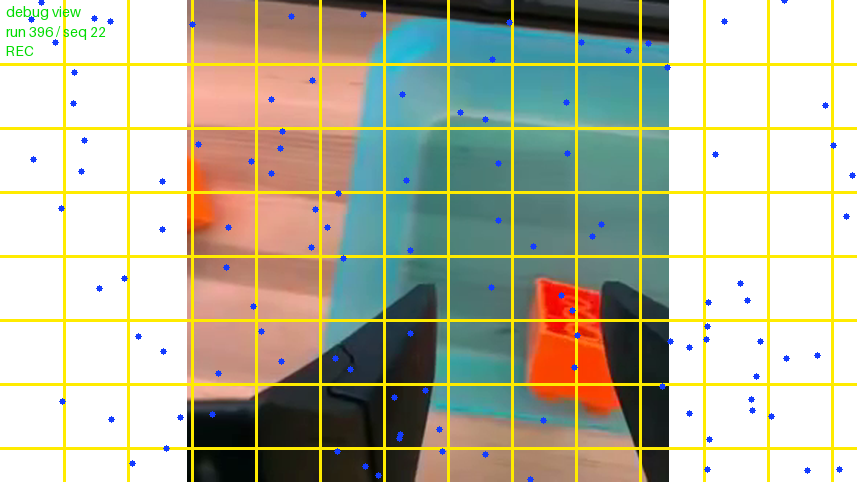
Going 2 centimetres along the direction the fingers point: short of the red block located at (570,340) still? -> Yes
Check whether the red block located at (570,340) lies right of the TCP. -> Yes
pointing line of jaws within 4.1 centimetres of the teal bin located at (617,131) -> No
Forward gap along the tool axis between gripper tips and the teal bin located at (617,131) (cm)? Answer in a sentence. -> The teal bin located at (617,131) is 13 centimetres ahead.
